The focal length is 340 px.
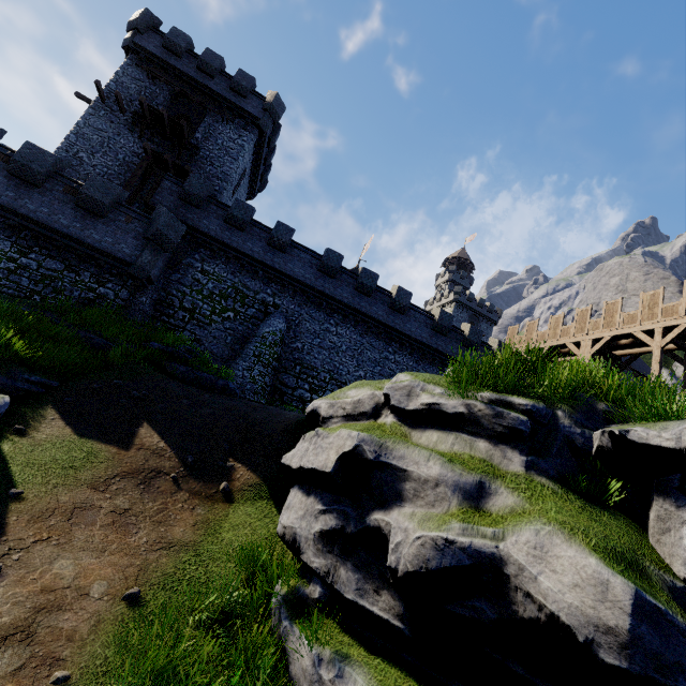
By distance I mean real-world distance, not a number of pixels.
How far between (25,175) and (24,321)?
10.3 metres

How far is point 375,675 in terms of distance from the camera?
4.95 metres

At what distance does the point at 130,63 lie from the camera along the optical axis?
2447cm

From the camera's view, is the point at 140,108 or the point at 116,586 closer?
the point at 116,586

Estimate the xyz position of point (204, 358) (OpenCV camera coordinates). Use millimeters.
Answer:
(-7069, 792, 17469)

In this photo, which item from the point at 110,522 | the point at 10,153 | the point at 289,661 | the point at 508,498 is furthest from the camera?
the point at 10,153

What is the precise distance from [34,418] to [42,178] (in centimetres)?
1433

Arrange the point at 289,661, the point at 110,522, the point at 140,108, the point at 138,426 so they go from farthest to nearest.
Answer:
1. the point at 140,108
2. the point at 138,426
3. the point at 110,522
4. the point at 289,661

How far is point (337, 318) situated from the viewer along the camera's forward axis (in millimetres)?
24891

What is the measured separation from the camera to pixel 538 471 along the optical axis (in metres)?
5.50

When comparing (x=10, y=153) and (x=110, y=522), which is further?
(x=10, y=153)

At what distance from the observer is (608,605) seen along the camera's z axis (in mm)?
3758

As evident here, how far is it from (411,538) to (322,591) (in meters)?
2.41

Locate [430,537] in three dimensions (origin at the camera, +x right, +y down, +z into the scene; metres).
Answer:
(1.22, 2.72, 4.79)

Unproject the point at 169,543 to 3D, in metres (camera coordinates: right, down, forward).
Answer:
(-3.76, 4.36, 7.45)

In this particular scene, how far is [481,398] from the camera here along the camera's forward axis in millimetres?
6438

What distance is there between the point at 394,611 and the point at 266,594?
110 inches

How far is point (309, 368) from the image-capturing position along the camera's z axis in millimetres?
23578

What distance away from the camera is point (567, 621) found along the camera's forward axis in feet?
12.7

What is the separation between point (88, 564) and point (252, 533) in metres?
3.52

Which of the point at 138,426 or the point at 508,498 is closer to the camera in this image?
the point at 508,498

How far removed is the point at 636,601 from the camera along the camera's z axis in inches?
146

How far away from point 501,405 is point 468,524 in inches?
90.4
